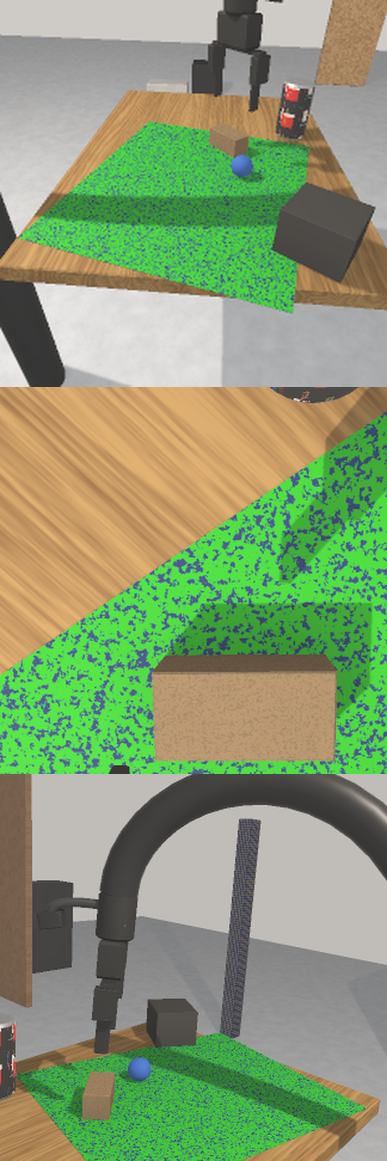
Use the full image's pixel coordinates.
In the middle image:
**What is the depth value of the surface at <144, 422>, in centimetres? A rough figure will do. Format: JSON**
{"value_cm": 27}

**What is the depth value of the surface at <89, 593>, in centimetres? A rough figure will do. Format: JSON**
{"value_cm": 28}

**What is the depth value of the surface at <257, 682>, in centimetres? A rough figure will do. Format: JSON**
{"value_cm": 23}

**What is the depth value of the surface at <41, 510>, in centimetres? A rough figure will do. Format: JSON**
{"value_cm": 28}

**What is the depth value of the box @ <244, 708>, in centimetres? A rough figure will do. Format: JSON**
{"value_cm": 23}

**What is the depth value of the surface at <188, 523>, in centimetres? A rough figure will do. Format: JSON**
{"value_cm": 27}

